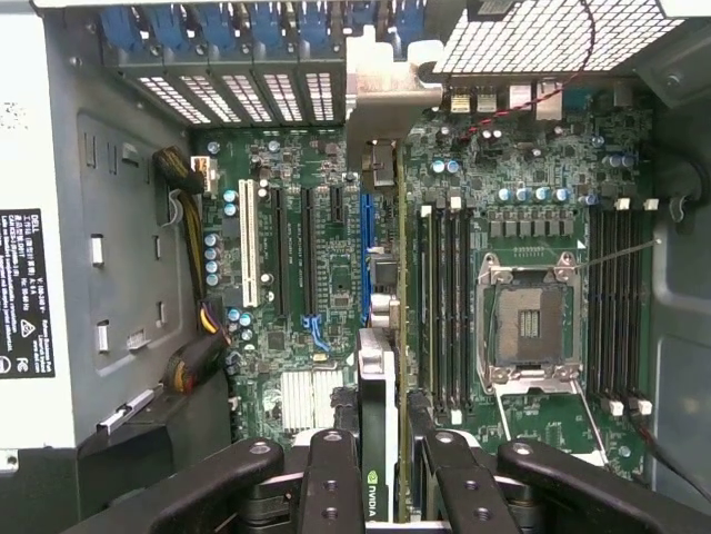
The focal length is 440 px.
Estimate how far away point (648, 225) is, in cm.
31.2
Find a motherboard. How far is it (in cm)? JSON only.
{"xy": [519, 199], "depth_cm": 30.3}
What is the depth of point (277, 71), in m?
0.21
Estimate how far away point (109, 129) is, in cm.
20.1
